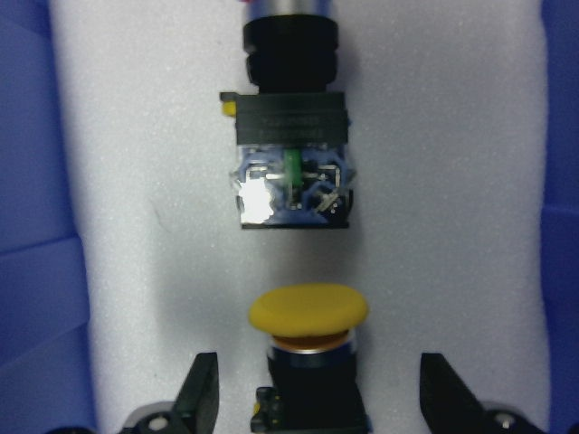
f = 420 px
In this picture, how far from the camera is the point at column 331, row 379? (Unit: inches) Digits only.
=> 5.1
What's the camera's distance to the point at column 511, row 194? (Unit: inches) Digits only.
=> 5.8
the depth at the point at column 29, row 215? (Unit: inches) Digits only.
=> 5.3
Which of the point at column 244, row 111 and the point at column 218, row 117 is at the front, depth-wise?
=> point at column 244, row 111
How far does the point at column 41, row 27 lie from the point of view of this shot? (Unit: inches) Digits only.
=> 5.7
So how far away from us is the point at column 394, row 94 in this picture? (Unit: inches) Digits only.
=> 5.8
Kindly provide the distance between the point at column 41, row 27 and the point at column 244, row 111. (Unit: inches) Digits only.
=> 3.4
